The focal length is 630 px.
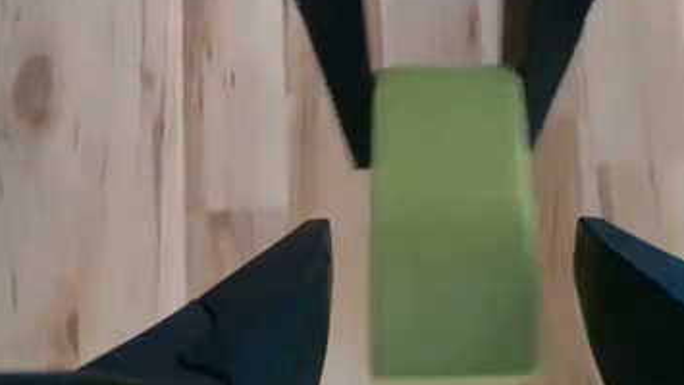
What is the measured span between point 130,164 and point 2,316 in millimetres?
80

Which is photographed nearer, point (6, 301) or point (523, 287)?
point (523, 287)

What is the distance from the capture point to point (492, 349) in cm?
10.8

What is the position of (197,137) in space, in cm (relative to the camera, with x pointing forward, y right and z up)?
(27.5, -6.2, 2.4)

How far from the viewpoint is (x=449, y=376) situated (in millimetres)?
109

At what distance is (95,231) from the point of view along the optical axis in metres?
0.275

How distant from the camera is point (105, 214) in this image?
0.276 meters

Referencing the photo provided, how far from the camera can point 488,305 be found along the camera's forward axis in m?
0.109

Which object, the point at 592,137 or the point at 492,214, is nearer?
the point at 492,214

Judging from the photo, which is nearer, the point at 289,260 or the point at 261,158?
the point at 289,260

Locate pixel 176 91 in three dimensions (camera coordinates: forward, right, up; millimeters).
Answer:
(278, -72, 45)

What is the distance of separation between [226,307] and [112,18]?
0.243 meters

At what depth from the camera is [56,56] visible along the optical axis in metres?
0.283

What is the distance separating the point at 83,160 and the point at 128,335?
0.251ft

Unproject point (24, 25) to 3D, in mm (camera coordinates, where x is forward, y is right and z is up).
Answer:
(285, -141, 75)

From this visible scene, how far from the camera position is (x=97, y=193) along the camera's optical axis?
277 mm

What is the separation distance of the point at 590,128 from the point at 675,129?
3.8 centimetres

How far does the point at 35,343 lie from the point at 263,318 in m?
0.237

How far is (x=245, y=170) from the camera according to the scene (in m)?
0.273

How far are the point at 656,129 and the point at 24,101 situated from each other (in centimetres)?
27.7

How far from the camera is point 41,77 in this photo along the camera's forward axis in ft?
0.926

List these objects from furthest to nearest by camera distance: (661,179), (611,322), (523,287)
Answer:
(661,179) > (523,287) > (611,322)

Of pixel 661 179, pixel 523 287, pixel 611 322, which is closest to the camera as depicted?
pixel 611 322
